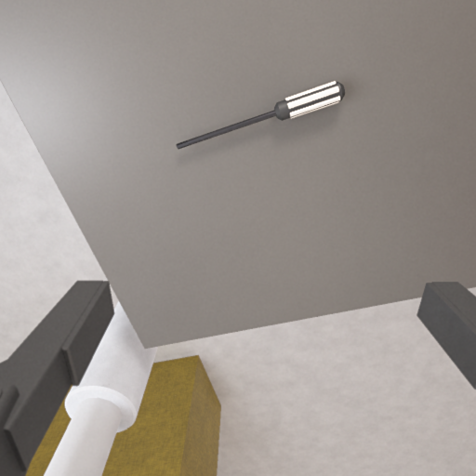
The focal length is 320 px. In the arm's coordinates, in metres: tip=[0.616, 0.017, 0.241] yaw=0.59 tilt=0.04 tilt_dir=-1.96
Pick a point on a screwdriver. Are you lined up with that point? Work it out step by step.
Screwdriver: pixel (284, 109)
Where the gripper would land: (251, 148)
Gap right in the image ≈ 0.024 m
Gap up in the image ≈ 0.033 m
Image right, in the arm's axes = (cos(yaw), sin(yaw)) = (cos(0.59), sin(0.59)) = (0.831, 0.556)
Image up, in the arm's axes = (-sin(yaw), cos(yaw)) = (-0.556, 0.831)
Move = gap right × image right + gap up × image up = 0.024 × (0.831, 0.556) + 0.033 × (-0.556, 0.831) = (0.002, 0.041) m
New position = tip + move = (0.616, 0.017) + (0.002, 0.041) = (0.618, 0.058) m
Length of the move = √(0.002² + 0.041²) = 0.041 m
Lined up (within 0.02 m)? 0.041 ≥ 0.02, so no
